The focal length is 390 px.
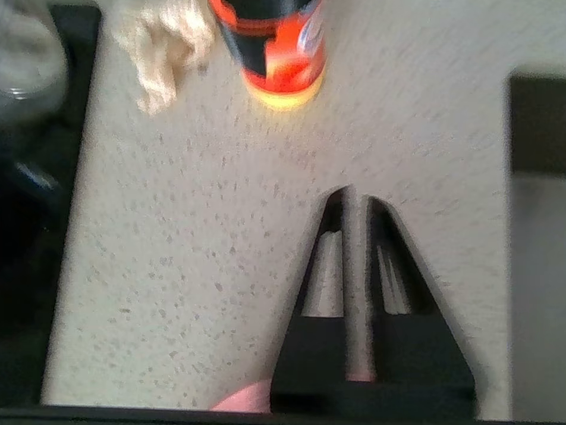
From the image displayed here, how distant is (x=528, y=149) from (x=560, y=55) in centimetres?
16.4

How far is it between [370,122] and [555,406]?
0.399m

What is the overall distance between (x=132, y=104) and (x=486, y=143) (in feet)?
0.804

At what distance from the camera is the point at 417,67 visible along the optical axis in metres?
0.264

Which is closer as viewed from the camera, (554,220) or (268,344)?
(268,344)

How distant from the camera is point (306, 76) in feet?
0.784

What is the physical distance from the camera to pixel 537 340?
416 mm

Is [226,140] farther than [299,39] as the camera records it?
Yes

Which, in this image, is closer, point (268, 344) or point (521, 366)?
point (268, 344)

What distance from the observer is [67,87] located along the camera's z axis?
28.4 centimetres

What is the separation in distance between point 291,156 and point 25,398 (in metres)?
0.225

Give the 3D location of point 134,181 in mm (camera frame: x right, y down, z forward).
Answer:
(-99, -21, 272)

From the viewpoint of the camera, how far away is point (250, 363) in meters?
0.240

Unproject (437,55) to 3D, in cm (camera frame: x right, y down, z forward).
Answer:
(10.9, -11.1, 26.4)

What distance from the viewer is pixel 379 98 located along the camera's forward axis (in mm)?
263

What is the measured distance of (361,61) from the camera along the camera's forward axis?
26.9 cm

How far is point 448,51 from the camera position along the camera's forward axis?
0.864ft

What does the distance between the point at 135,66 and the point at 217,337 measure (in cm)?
19.6

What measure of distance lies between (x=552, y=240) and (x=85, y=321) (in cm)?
48.2

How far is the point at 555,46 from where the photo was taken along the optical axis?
0.845 feet

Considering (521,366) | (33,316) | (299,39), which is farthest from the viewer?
(521,366)

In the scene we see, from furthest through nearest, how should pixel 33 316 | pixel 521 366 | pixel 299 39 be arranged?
pixel 521 366, pixel 33 316, pixel 299 39

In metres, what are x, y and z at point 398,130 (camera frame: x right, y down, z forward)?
(0.079, -0.056, 0.258)
